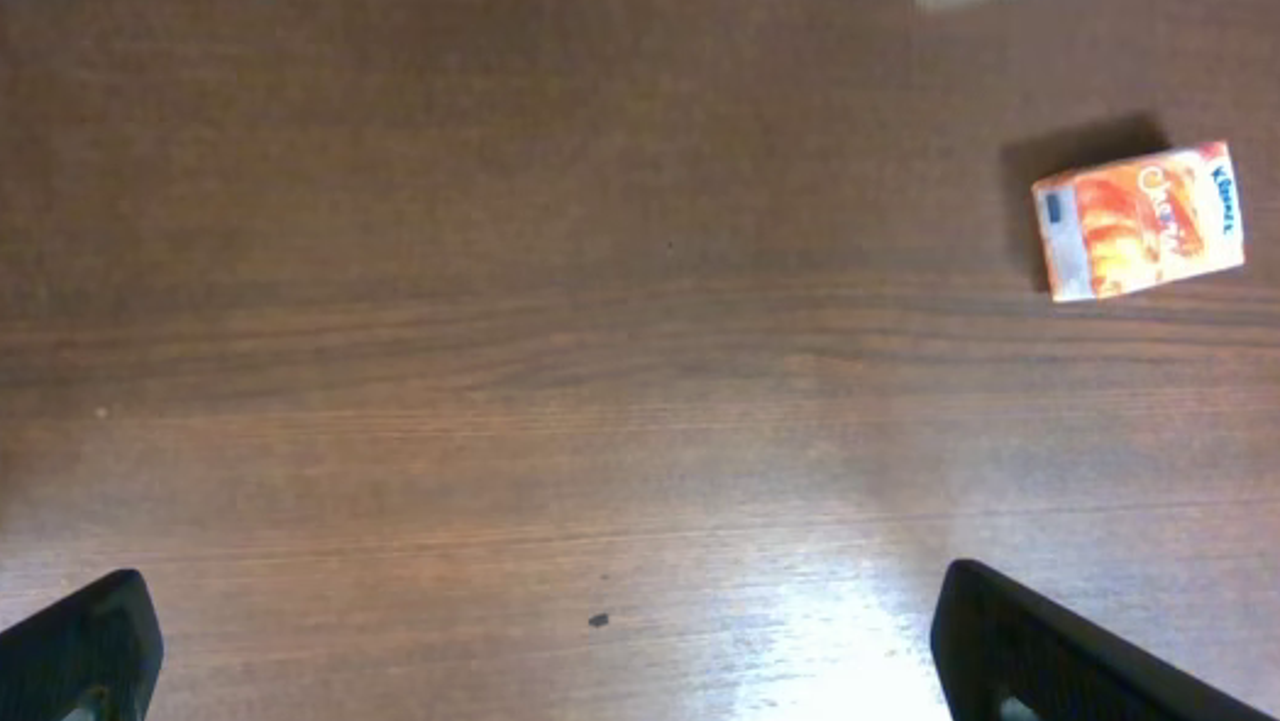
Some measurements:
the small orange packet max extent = 7.9 cm.
